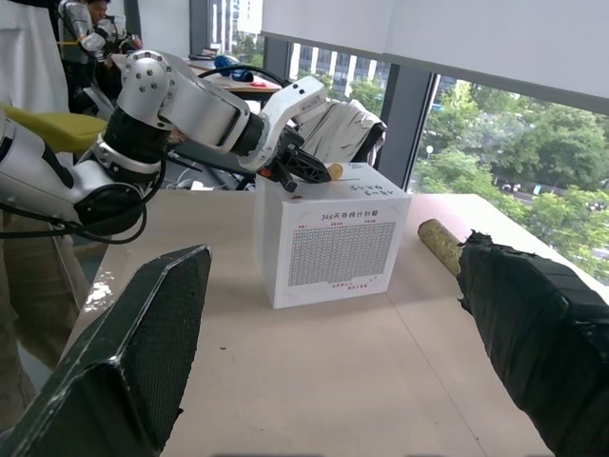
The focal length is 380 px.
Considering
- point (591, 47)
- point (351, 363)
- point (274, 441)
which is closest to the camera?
point (274, 441)

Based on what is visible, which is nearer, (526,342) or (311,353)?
(526,342)

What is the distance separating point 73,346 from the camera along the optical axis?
62mm

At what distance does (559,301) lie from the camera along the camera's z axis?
6.7 centimetres

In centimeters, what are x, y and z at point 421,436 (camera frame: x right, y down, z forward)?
(11.0, 18.6, 32.7)

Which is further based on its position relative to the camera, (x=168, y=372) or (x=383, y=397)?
(x=383, y=397)

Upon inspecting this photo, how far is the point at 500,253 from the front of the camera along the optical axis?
0.084m

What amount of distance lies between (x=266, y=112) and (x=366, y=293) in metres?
0.251

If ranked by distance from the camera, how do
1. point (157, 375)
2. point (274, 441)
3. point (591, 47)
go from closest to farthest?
point (157, 375) < point (274, 441) < point (591, 47)

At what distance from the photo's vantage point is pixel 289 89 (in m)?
0.399

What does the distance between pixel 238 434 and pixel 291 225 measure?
204 millimetres

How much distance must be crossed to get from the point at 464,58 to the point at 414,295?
0.504 meters

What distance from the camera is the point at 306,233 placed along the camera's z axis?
0.416 m

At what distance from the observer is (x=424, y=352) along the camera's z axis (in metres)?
0.416

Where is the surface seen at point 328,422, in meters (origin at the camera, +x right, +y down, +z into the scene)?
(0.029, 0.175, 0.331)

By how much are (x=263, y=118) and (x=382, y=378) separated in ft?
0.964

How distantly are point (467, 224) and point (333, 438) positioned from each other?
0.526m

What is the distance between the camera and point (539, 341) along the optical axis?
70 mm

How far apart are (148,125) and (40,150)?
92mm

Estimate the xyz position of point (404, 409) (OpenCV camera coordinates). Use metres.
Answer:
(0.102, 0.173, 0.350)

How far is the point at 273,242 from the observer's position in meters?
0.429

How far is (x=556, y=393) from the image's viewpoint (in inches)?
2.64

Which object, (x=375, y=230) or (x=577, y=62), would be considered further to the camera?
(x=577, y=62)
